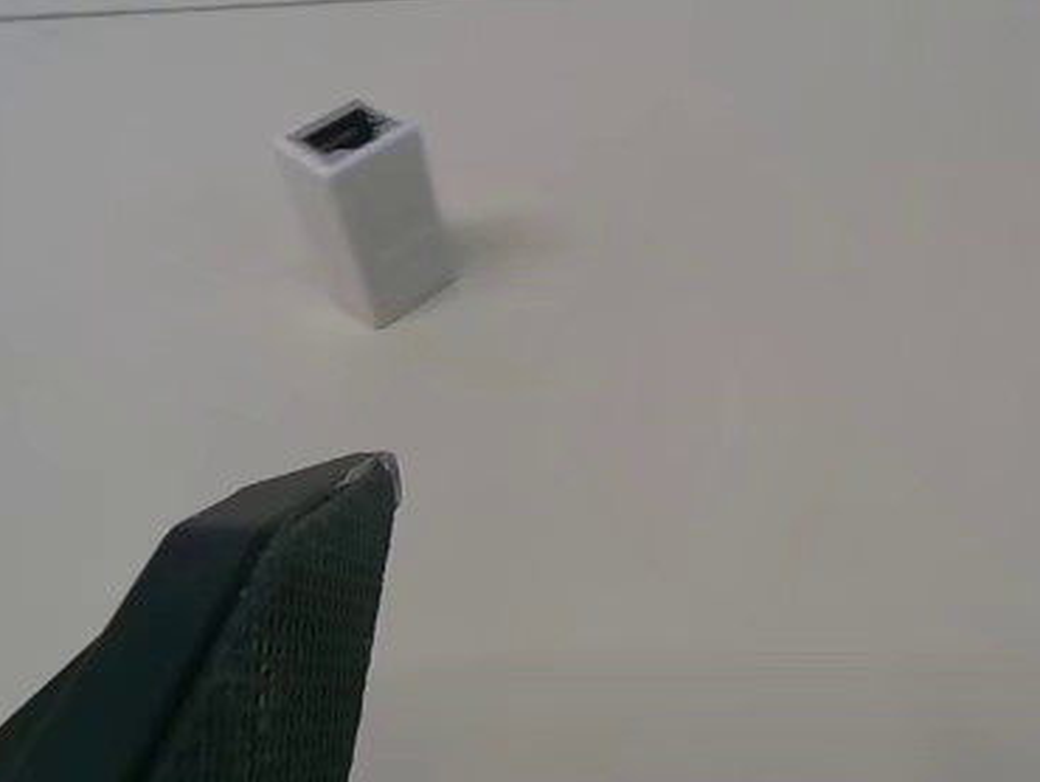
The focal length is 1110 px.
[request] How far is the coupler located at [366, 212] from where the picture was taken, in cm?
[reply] 18.8
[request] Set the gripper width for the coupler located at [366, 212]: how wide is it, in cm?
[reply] 2.3
